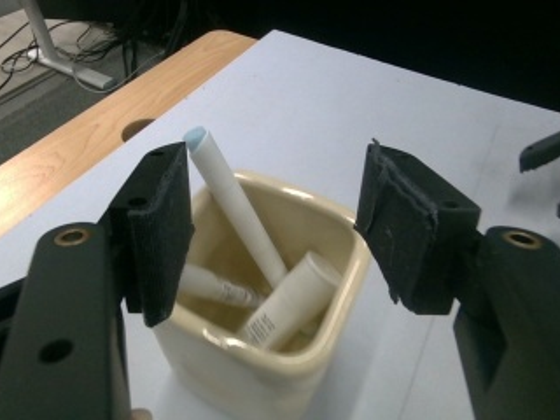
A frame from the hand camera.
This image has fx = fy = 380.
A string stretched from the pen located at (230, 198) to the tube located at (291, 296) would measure 5.2 centimetres.
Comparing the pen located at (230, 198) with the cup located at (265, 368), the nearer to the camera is the cup.
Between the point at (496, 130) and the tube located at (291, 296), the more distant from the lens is the point at (496, 130).
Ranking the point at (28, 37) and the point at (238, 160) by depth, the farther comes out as the point at (28, 37).
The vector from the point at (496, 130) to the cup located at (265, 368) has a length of 38.2 centimetres.
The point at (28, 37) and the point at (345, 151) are 197.7 centimetres apart.
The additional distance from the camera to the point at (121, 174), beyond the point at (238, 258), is 11.8 centimetres.
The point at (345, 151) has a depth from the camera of 36.5 centimetres.
